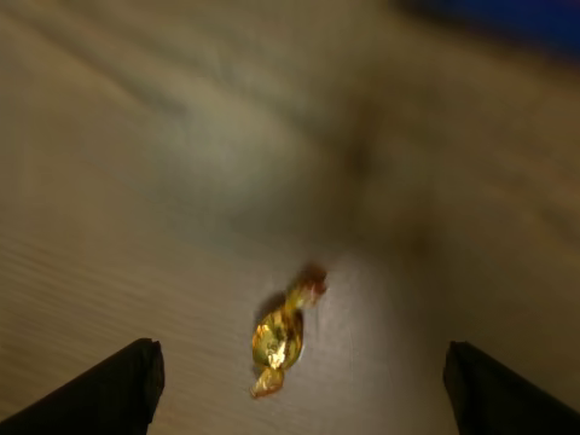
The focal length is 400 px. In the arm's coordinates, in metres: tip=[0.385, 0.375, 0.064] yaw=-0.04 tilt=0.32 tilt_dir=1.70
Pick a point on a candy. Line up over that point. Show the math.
Candy: pixel (278, 336)
Going straight down, the gripper lands at: (320, 262)
Offset right in the picture ≈ -0.017 m
Offset up in the picture ≈ -0.030 m
Picture right, in the arm's axes = (cos(yaw), sin(yaw)) = (cos(-0.04), sin(-0.04)) = (0.999, -0.040)
Picture up, in the arm's axes = (-sin(yaw), cos(yaw)) = (0.040, 0.999)
Move = offset right × picture right + offset up × picture up = -0.017 × (0.999, -0.040) + (-0.030) × (0.040, 0.999) = (-0.018, -0.029) m
Goal = tip + move = (0.385, 0.375) + (-0.018, -0.029) = (0.367, 0.346) m
Distance to move = √((-0.018)² + (-0.029)²) = 0.034 m
Already lined up (within 0.02 m)? 0.034 ≥ 0.02, so no
